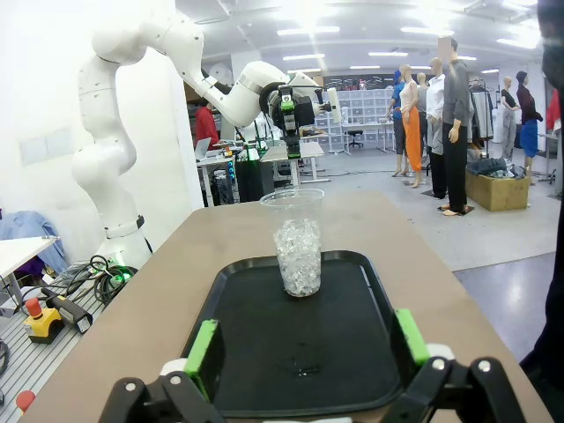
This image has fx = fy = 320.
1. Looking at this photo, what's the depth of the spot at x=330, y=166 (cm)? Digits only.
535.3
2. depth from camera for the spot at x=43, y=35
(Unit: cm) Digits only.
153.8
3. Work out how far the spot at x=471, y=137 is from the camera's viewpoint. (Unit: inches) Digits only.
137.6
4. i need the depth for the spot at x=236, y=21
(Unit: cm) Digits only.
408.7
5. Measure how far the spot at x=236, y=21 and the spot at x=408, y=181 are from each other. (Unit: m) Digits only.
3.424
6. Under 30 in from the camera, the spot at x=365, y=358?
Yes
